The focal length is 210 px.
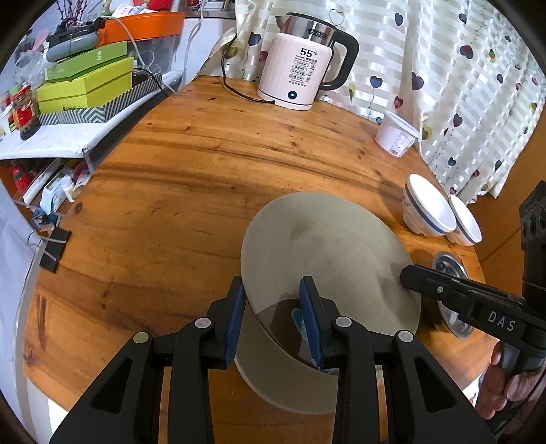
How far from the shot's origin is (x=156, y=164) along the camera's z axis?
0.23 metres

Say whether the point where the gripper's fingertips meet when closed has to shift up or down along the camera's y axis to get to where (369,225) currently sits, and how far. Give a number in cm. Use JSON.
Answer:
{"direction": "up", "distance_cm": 3.8}

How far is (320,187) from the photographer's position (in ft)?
0.92

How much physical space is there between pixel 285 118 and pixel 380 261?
35.0cm

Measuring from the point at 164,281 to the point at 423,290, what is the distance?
0.21m

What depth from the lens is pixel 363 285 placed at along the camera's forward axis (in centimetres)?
14.6

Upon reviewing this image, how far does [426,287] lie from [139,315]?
0.22 meters

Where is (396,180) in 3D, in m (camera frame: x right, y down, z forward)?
(0.260, -0.100, 0.371)

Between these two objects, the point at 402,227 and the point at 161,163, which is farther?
the point at 402,227

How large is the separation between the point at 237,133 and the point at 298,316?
0.956 ft

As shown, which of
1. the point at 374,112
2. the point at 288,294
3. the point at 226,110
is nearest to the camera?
the point at 288,294

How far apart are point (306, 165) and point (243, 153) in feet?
0.32

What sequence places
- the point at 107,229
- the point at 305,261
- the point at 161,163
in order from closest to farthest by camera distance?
the point at 305,261
the point at 107,229
the point at 161,163

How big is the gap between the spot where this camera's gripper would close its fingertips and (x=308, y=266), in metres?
0.03

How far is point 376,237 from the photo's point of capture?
16.9cm

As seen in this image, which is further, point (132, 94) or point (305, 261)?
point (132, 94)

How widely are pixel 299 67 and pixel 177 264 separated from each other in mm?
442

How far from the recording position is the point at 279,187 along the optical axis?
25.8 centimetres

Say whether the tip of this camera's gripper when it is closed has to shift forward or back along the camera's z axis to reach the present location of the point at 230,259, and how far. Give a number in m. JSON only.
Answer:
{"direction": "forward", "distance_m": 0.056}

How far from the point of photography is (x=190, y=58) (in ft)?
1.57

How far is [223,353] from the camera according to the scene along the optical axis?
0.219ft

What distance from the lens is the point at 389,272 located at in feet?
0.51

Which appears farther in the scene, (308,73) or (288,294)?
(308,73)

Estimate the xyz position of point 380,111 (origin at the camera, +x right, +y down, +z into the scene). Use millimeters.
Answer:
(399, -429, 601)

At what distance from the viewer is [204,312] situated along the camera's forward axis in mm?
153

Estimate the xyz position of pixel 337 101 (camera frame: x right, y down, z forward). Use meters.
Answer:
(0.214, -0.410, 0.561)

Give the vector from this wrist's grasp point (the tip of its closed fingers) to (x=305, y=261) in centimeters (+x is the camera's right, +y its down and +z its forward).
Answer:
(2.4, -1.2, 1.2)
